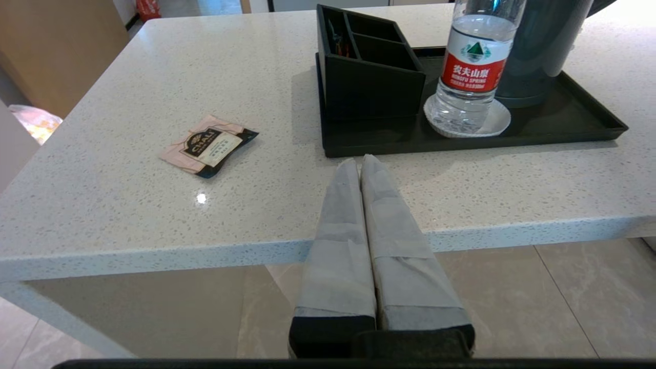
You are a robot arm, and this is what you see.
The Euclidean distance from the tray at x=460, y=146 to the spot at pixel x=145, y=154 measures 14.7 inches.
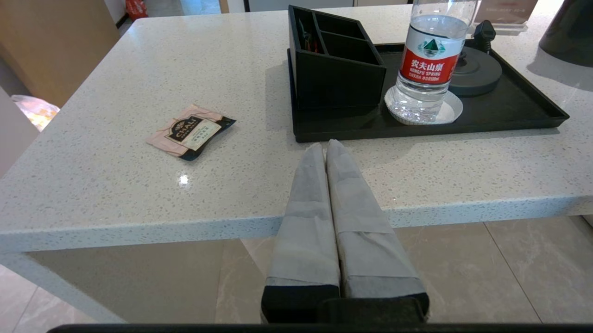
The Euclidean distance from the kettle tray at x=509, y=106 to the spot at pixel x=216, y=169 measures 16.3 inches.
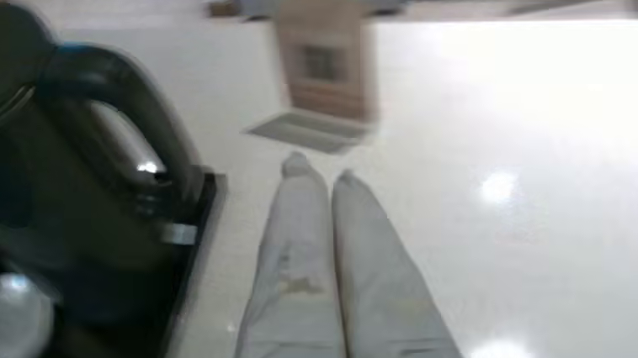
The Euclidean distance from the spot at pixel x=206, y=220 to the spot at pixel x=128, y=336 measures 5.1 inches.
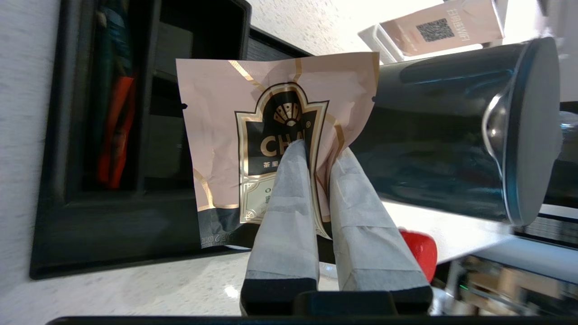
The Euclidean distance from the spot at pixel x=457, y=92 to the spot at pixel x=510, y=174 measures 2.3 inches.
